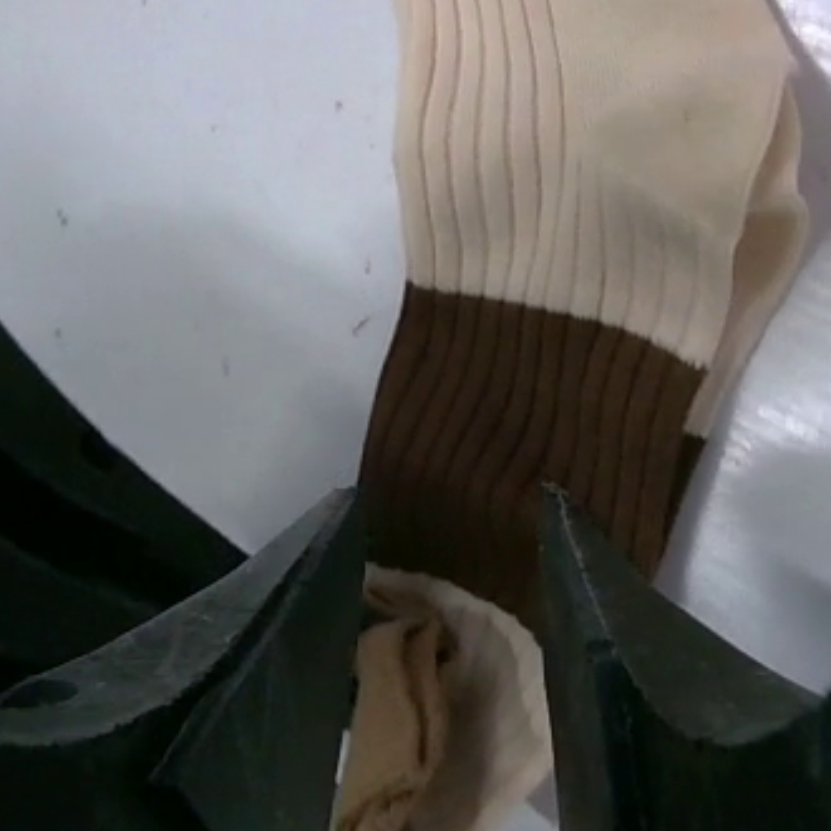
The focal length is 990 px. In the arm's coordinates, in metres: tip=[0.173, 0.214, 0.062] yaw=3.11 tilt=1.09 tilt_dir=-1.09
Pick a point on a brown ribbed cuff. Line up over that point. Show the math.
Brown ribbed cuff: pixel (504, 399)
Where the gripper would land: (632, 496)
Error right in the picture ≈ -0.031 m
Error up in the picture ≈ 0.018 m
Picture right, in the arm's axes = (cos(yaw), sin(yaw)) = (cos(3.11), sin(3.11)) = (-1.000, 0.032)
Picture up, in the arm's axes = (-sin(yaw), cos(yaw)) = (-0.032, -1.000)
Move = error right × picture right + error up × picture up = -0.031 × (-1.000, 0.032) + 0.018 × (-0.032, -1.000) = (0.030, -0.019) m
Goal = tip + move = (0.173, 0.214) + (0.030, -0.019) = (0.203, 0.195) m
Distance to move = √(0.030² + (-0.019)²) = 0.036 m
Already lined up (within 0.02 m)? 0.036 ≥ 0.02, so no
